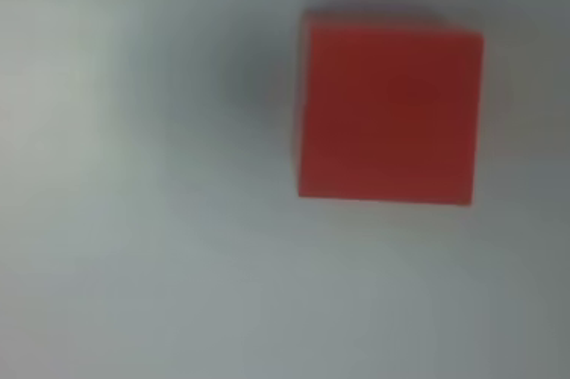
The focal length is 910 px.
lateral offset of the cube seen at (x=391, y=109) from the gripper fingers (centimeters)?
About 2.5 cm right, I think.

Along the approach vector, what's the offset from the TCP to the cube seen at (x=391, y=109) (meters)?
Around 0.084 m to go.

